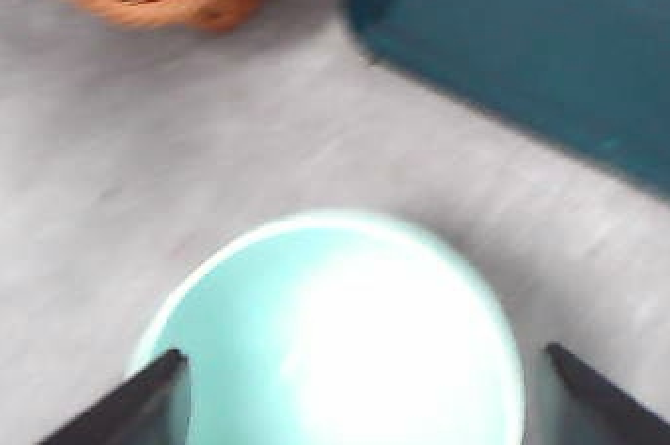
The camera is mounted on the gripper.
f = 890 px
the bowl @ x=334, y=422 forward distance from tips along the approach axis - 15.3 centimetres.
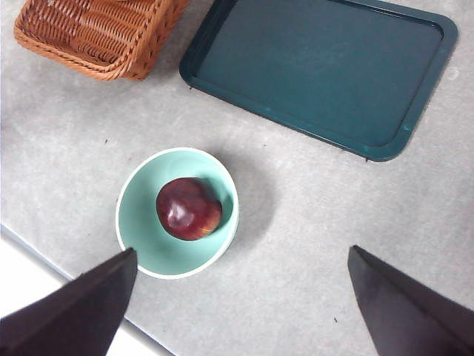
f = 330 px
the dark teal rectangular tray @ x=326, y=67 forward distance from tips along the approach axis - 27.3 centimetres.
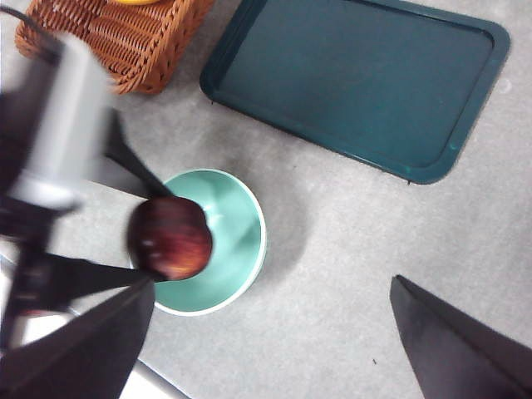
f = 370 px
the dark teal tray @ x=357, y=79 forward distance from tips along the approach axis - 27.5 centimetres.
